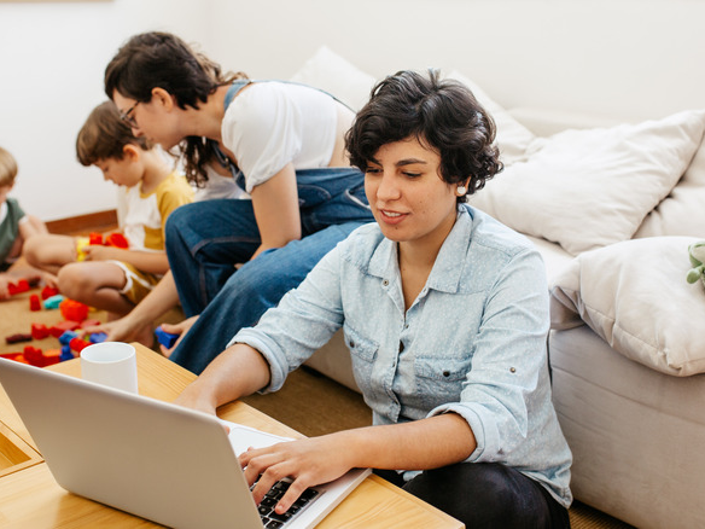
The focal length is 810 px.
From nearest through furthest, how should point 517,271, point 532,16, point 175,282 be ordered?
point 517,271 < point 175,282 < point 532,16

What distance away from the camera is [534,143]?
7.90ft

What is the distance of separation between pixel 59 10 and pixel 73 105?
0.42 meters

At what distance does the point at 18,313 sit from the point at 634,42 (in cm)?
218

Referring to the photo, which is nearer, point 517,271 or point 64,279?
point 517,271

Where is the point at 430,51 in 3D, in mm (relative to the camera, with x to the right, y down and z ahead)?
(295, -806, 3046)

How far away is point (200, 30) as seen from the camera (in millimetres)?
4089

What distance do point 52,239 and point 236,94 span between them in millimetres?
1312

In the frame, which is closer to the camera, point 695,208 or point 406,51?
point 695,208

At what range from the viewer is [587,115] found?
99.4 inches

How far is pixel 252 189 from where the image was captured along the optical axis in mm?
1898

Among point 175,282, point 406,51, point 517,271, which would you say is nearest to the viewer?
point 517,271

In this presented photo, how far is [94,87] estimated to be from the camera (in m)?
3.76

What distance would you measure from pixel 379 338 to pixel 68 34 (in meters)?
2.88

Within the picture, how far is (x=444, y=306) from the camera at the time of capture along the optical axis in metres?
1.27

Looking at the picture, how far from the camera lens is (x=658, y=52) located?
7.67ft

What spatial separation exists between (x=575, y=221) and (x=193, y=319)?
0.99m

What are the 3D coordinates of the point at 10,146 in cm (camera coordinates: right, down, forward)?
(-149, -51, 354)

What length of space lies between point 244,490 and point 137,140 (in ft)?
5.91

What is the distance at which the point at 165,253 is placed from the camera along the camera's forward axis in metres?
2.37

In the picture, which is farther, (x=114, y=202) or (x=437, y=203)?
(x=114, y=202)

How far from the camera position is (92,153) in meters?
2.47

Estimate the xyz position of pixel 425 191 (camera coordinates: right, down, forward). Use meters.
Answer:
(0.11, -0.11, 1.21)
